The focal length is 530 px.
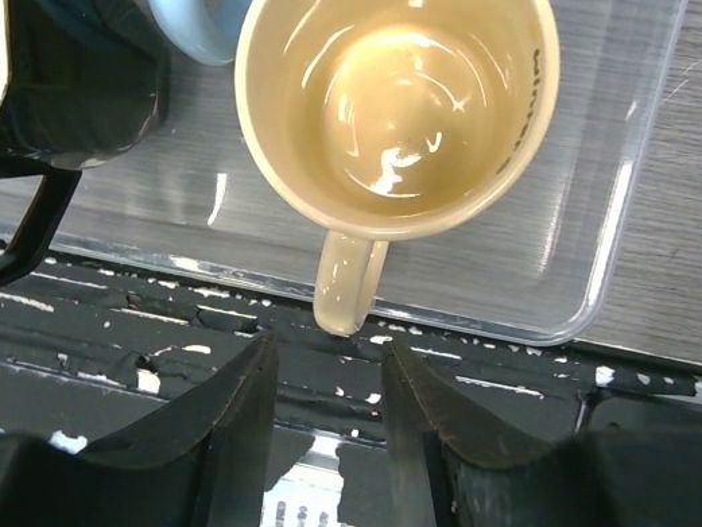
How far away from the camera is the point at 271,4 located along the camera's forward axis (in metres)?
0.136

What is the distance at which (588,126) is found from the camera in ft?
0.706

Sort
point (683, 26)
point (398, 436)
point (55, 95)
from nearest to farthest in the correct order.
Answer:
point (398, 436)
point (55, 95)
point (683, 26)

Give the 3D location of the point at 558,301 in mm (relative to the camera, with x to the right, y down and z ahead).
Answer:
(88, 16, 227)

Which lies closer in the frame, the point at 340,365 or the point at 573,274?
the point at 573,274

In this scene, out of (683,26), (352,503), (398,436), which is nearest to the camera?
(398,436)

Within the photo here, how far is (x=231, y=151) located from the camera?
23.8 cm

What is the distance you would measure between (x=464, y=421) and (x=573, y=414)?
0.569 ft

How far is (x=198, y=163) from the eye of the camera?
0.241 metres

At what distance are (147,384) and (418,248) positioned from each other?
151 millimetres

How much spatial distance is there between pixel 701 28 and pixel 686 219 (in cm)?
7.1

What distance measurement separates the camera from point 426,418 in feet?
0.282

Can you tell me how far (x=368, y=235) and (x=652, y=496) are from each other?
0.106m

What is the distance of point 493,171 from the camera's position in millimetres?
140

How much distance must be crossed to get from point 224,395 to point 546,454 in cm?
6.8

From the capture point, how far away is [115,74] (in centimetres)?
18.1

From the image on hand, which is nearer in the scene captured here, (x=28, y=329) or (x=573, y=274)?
(x=573, y=274)

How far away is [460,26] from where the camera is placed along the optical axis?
162mm

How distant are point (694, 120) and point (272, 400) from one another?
193 mm

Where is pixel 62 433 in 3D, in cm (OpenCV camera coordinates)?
(-15.3, 9.0, 27.1)

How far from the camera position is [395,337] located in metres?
0.240

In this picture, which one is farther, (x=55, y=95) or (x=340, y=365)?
(x=340, y=365)

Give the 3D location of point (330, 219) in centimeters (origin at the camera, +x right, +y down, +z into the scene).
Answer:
(-0.5, -1.1, 13.7)
